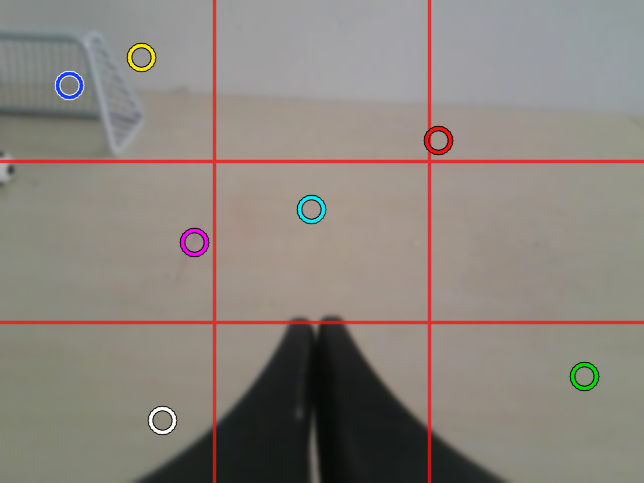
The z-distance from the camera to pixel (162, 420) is 29.3 cm.
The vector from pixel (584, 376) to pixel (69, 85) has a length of 68.1 cm.
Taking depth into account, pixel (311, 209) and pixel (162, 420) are 23.5 cm apart.
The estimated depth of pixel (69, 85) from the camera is 67.6 cm.
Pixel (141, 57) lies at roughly 66.2 cm from the camera.
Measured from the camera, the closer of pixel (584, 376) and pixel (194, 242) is pixel (584, 376).
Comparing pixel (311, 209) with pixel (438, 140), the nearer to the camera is pixel (311, 209).
